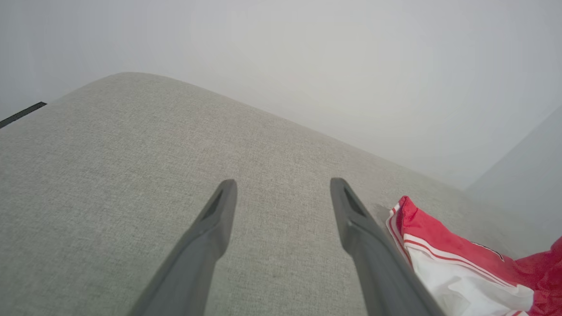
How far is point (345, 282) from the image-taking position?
224 mm

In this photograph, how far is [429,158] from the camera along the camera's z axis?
0.707m

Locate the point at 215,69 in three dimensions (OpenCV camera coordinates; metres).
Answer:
(-0.167, -0.226, 0.596)

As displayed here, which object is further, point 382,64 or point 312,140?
point 382,64

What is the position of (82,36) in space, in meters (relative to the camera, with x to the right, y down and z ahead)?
(-0.514, -0.313, 0.585)

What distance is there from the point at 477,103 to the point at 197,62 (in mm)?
729

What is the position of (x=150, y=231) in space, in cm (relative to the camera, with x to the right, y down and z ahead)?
(-11.0, 6.1, 20.2)

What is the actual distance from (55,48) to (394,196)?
0.901m

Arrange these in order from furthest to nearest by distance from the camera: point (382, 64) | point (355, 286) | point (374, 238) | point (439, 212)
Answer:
1. point (382, 64)
2. point (439, 212)
3. point (355, 286)
4. point (374, 238)

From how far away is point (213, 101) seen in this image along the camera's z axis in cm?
40.0

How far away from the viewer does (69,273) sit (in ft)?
0.539

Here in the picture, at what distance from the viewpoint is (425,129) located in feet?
2.113

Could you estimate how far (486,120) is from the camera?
60.8 cm

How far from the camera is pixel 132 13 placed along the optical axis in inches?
20.96

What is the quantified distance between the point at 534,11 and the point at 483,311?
1.960 ft

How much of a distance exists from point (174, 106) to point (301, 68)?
1.103ft

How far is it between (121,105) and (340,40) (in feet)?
1.481

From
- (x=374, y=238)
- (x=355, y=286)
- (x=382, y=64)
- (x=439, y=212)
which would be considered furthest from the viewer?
(x=382, y=64)

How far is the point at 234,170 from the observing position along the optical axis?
0.920 feet

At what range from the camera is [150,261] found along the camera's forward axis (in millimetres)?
187

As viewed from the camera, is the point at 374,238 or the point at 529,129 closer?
the point at 374,238

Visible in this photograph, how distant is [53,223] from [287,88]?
521 mm

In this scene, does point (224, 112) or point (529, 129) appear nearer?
point (224, 112)
